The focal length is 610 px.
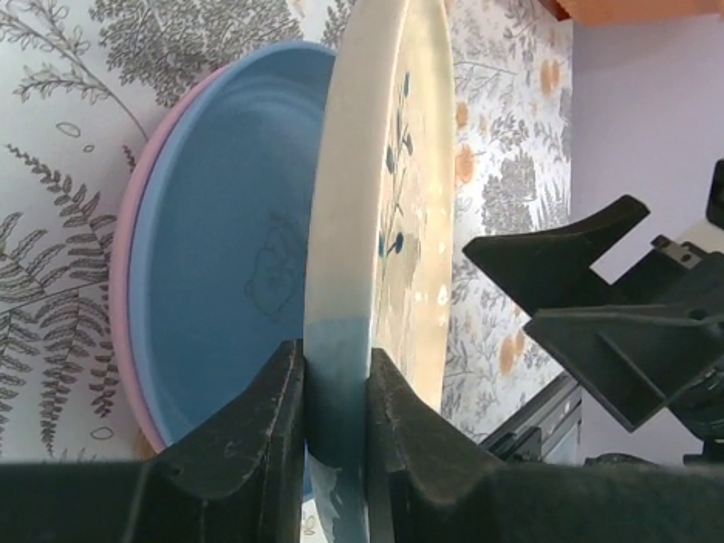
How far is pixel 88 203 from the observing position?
211mm

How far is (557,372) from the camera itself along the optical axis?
0.753 meters

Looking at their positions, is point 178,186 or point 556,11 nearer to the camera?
point 178,186

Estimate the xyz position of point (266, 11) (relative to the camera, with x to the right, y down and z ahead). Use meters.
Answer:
(-0.045, -0.122, 0.285)

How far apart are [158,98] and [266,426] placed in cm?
18.2

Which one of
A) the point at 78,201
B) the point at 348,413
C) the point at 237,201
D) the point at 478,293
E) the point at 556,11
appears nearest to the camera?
the point at 348,413

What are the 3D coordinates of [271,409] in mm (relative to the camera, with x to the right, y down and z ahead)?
(-15, 22, 98)

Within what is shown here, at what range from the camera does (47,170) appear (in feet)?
0.646

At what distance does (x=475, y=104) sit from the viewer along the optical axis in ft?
1.640

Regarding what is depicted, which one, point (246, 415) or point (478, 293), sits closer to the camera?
point (246, 415)

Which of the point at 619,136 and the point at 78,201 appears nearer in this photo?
the point at 78,201

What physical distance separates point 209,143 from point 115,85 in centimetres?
3.9

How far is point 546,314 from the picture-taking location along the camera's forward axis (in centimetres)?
29.1

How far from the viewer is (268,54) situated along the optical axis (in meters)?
0.224

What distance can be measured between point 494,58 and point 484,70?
0.085 feet

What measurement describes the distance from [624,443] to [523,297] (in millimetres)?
537

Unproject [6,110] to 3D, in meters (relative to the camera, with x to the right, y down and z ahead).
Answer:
(-0.111, -0.050, 0.185)

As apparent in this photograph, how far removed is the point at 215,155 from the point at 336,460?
147 mm

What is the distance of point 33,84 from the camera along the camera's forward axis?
19.2 centimetres

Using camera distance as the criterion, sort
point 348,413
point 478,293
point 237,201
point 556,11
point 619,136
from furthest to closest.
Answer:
point 619,136
point 556,11
point 478,293
point 237,201
point 348,413

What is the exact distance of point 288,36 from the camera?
0.299 meters

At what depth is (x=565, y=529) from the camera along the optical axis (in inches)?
1.24

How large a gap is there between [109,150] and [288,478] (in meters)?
0.170
